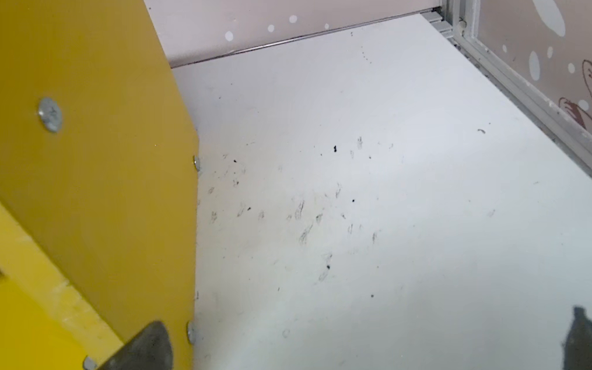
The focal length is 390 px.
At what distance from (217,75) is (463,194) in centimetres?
27.9

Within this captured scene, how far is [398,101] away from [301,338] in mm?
199

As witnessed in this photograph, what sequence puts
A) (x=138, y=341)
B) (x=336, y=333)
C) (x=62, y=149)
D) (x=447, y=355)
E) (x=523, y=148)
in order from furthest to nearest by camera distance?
(x=523, y=148) → (x=336, y=333) → (x=447, y=355) → (x=62, y=149) → (x=138, y=341)

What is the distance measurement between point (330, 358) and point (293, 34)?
378 mm

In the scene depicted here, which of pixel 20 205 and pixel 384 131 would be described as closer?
pixel 20 205

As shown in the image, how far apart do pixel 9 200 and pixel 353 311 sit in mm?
161

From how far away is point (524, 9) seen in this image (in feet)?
1.174

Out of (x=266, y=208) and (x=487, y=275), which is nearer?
(x=487, y=275)

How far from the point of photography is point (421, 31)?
1.356 ft

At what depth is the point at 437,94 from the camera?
12.97 inches

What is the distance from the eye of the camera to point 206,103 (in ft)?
1.263

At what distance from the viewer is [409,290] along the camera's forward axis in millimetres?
224

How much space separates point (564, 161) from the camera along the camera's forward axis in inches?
9.96

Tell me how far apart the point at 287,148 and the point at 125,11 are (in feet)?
0.463

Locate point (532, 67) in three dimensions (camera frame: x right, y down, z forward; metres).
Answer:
(0.253, -0.116, 0.372)

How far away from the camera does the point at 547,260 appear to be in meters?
0.213

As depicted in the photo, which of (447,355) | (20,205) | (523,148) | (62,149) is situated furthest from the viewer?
(523,148)

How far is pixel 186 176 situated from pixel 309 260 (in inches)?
3.95

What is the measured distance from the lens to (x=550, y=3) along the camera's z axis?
0.317 meters

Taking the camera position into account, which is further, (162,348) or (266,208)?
(266,208)

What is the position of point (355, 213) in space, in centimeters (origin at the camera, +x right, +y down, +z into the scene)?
(4.1, 1.7, 26.5)

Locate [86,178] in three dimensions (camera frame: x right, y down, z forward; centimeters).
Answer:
(-7.2, -0.4, 15.6)

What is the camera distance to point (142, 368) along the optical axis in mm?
97
